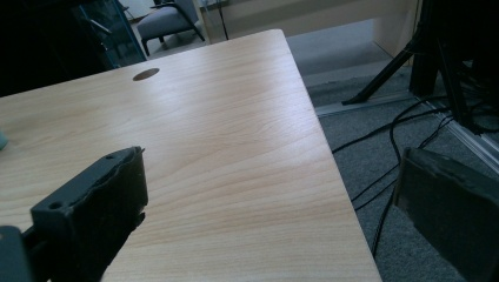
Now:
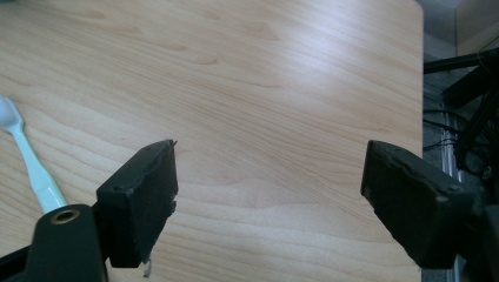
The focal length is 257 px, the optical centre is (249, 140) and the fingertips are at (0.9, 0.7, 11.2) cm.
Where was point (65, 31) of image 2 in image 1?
[22, 155]
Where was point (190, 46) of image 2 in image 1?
[111, 121]
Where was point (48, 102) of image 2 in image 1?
[3, 194]
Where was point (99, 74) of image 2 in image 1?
[43, 164]
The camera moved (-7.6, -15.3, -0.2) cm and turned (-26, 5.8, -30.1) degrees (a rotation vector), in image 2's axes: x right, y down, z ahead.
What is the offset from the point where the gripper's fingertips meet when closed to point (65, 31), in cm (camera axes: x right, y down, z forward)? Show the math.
In image 1: (22, 155)
Lens distortion: small
With the camera's turn undone = (22, 155) rotated by (26, -5.8, 30.1) degrees = (-20, -141)
Parallax in y = -141 - 31 = -172 px
Pixels from centre = -141 - 140 = -281 px
Depth = (focal length * move down - pixels from centre * move ahead) / parallax = (257 * (-15.3) - (-281) * (-0.2)) / (-172) = (-3932.1 - 56.2) / (-172) = -3988.3 / (-172) = 23.2 cm
Right of the camera: about -16.8 cm
Down from the camera: about -10.0 cm
From the fingertips = (right, down, depth) - fingertips = (-16.8, -10.0, 23.2) - (0.9, 0.7, 11.2) = (-17.7, -10.7, 12.0) cm
Between the fingers? no
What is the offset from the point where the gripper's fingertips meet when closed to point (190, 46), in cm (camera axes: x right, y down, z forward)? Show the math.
In image 1: (111, 121)
Lens distortion: small
With the camera's turn undone = (111, 121) rotated by (26, -5.8, 30.1) degrees = (111, -114)
Parallax in y = -114 - 46 = -160 px
Pixels from centre = -114 - 140 = -254 px
Depth = (focal length * move down - pixels from centre * move ahead) / parallax = (257 * (-15.3) - (-254) * (-0.2)) / (-160) = (-3932.1 - 50.8) / (-160) = -3982.9 / (-160) = 24.9 cm
Right of the camera = (x - centre x) * depth / focal length = (190 - 249) * 24.9 / 257 = -5.7 cm
Down from the camera = (y - centre y) * depth / focal length = (46 - 140) * 24.9 / 257 = -9.1 cm
From the fingertips = (right, down, depth) - fingertips = (-5.7, -9.1, 24.9) - (0.9, 0.7, 11.2) = (-6.6, -9.8, 13.7) cm
Between the fingers? no
